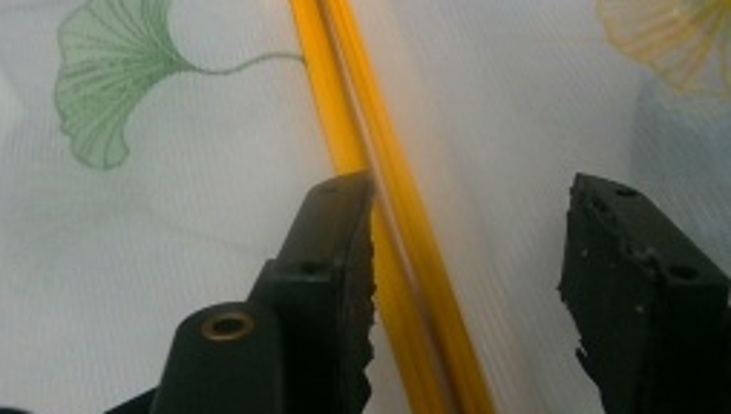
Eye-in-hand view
Prompt: depth of the green leaf seen at (107,70)
[cm] Leave out the unit.
Response: 15

Prompt: Which of the spot at pixel (294,291) and the spot at pixel (185,260) is at the greater distance from the camera?
Response: spot at pixel (185,260)

Prompt: Guess how far the spot at pixel (436,314) is from the lens. [cm] Leave out the unit.
Response: 10

Prompt: Find the distance between the orange leaf seen at (720,27) and the camera. [cm] Leave out the unit.
Response: 14

